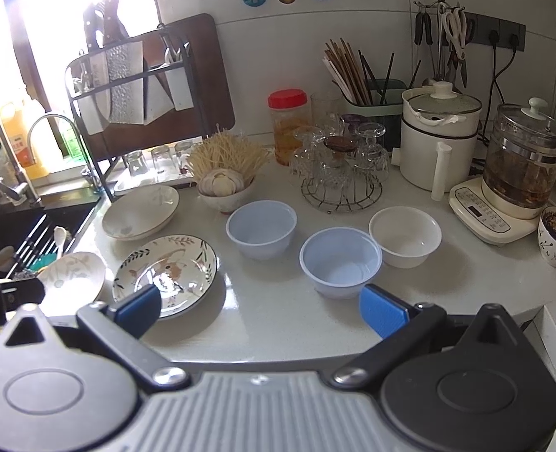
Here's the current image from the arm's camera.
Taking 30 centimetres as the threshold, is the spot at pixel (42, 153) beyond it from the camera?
yes

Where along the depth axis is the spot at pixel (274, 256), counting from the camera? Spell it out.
fifty-one centimetres

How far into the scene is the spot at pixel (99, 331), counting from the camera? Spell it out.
seven centimetres

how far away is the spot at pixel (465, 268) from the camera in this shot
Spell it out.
forty-four centimetres

